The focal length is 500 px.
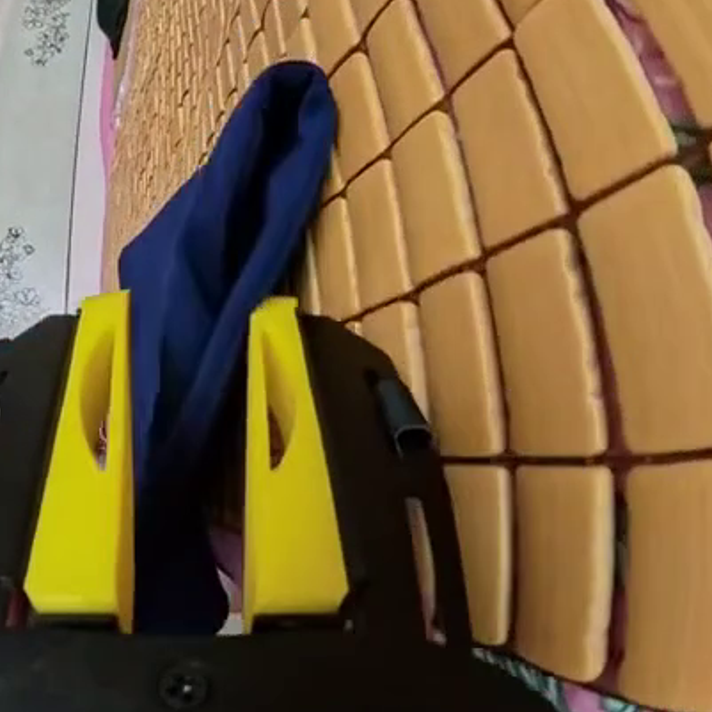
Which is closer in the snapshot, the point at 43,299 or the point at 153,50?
the point at 153,50

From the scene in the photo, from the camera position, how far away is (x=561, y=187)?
79 millimetres

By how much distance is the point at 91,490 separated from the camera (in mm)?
66

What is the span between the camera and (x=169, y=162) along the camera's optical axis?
378mm

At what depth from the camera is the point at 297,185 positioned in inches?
5.30

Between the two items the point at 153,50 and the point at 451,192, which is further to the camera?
the point at 153,50

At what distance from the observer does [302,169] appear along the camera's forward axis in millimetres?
135

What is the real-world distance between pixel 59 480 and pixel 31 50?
1663 mm

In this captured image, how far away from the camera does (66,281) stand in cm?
108.3

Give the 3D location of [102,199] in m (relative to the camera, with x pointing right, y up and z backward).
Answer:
(-0.654, 0.413, -1.142)

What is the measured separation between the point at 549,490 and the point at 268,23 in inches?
7.54

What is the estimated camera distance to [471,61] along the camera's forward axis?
3.60 inches

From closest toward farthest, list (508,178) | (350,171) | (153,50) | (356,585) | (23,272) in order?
(356,585) → (508,178) → (350,171) → (153,50) → (23,272)

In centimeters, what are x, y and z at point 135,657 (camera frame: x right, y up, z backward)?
(-2.1, -3.4, -4.6)

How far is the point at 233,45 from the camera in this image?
0.219 metres

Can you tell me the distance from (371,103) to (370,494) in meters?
0.096

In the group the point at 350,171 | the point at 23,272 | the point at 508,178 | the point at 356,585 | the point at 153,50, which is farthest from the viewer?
the point at 23,272

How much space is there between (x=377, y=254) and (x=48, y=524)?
95 mm

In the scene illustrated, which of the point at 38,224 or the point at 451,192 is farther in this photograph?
the point at 38,224

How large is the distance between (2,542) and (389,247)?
101 mm

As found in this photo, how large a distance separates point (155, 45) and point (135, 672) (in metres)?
0.614

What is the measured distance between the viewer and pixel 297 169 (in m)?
0.135

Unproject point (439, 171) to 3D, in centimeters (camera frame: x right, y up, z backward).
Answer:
(1.9, 3.8, -10.3)
